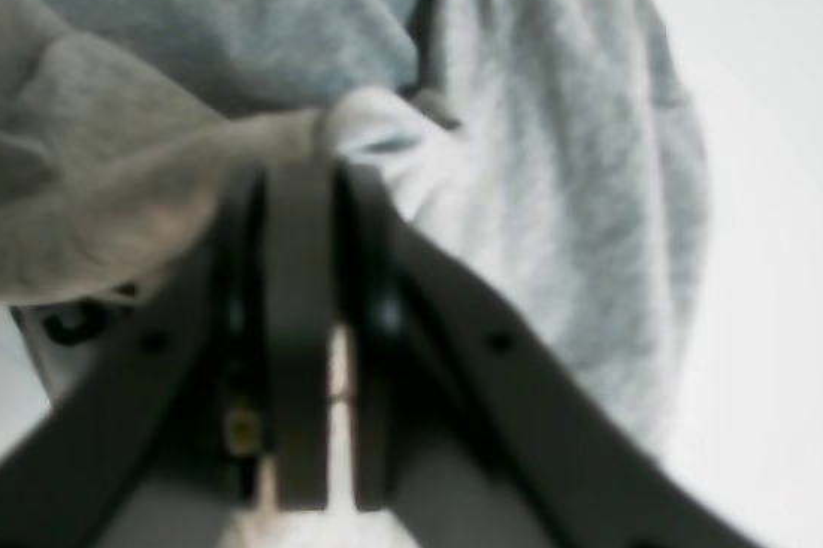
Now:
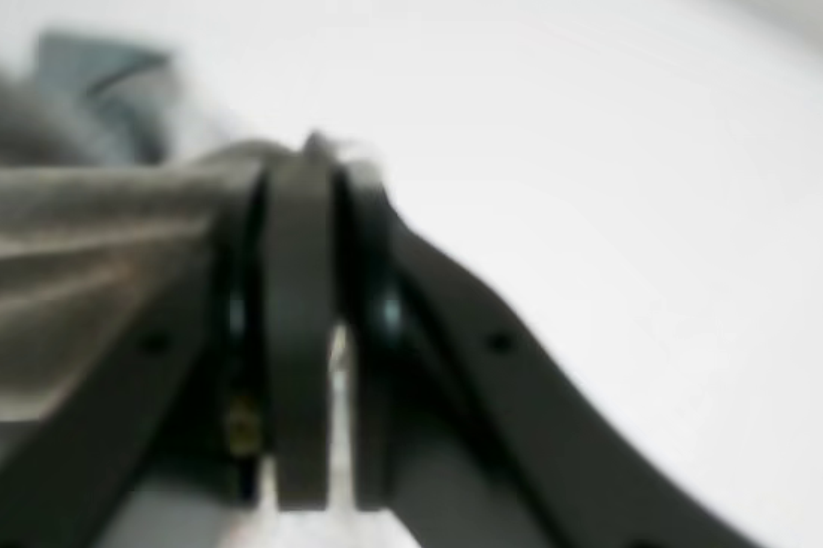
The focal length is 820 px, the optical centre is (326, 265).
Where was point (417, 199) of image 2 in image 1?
out of view
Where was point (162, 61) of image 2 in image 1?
out of view
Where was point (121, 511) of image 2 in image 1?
on the gripper
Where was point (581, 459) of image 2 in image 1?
on the gripper
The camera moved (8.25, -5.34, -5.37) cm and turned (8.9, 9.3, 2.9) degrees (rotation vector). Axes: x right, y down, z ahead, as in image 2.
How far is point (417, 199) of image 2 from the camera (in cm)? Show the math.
Match in image 1: out of view, so can't triangulate
Depth by eye ≈ 45.6 cm
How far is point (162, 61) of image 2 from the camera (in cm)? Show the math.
Match in image 1: out of view, so can't triangulate
Depth by eye ≈ 46.2 cm
